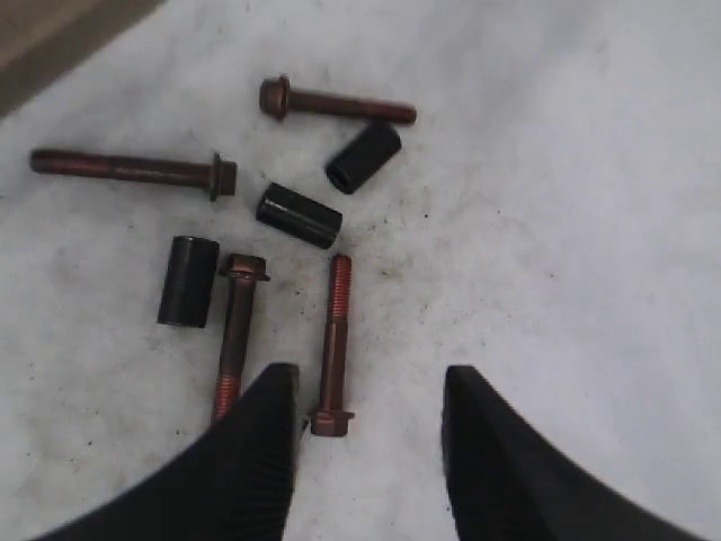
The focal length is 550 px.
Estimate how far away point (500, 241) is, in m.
0.284
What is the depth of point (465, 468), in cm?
9.8
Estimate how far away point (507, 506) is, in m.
0.075
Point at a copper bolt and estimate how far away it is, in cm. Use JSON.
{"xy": [329, 422], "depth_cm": 22.6}
